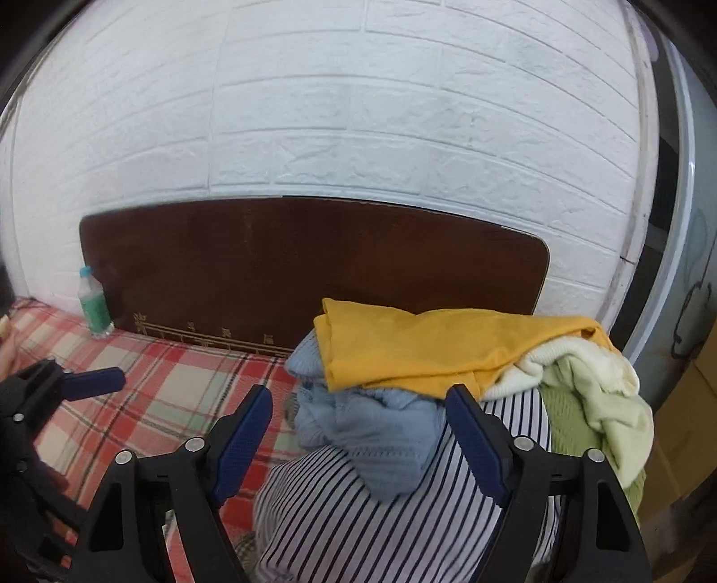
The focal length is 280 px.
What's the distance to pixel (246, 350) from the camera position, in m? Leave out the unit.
0.397
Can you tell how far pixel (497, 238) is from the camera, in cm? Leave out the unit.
30.1
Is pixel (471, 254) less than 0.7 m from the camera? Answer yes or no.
Yes.
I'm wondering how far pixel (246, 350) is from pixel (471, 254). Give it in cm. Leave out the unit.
34.5
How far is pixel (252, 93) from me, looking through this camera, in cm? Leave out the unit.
25.6
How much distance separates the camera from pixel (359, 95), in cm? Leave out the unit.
25.5
